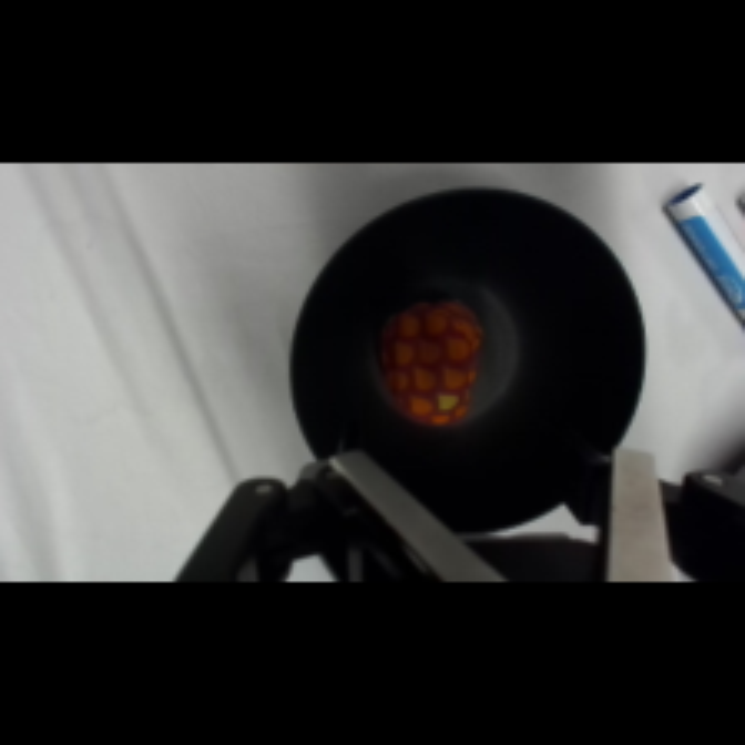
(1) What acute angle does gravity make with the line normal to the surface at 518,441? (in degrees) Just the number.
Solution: 56
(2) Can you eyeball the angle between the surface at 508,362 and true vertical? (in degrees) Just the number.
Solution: 84
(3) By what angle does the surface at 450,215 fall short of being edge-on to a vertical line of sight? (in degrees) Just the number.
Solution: 19
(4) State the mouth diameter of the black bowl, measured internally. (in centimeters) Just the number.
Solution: 15.7
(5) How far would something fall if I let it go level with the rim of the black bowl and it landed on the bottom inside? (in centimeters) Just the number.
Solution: 5.9
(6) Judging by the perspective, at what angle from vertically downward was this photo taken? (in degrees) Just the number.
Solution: 12
